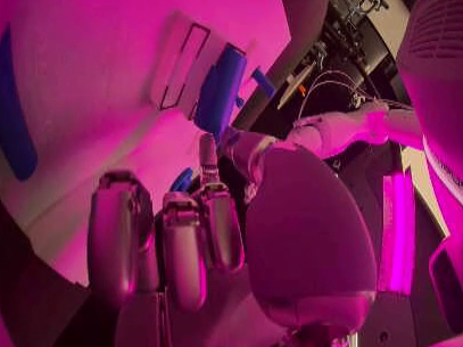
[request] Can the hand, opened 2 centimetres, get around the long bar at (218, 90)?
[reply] no
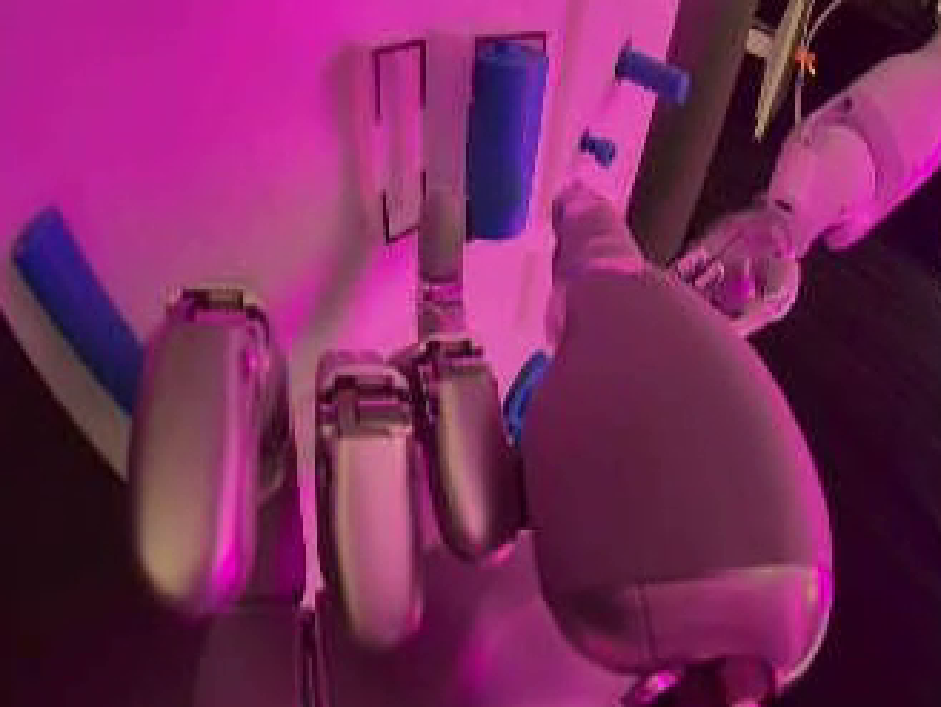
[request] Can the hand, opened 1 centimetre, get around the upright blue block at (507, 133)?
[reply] no
